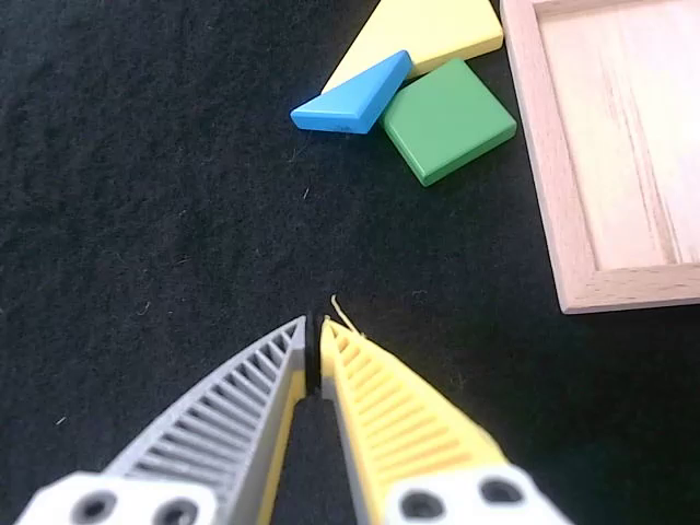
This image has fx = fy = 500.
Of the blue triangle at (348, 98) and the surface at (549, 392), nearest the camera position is the surface at (549, 392).
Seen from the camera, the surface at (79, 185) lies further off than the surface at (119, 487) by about 0.128 m.
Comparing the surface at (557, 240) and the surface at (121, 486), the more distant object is the surface at (557, 240).
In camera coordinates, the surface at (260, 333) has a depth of 0.167 m.
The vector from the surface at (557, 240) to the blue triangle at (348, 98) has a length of 0.084 m.
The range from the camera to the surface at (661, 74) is 0.166 m.
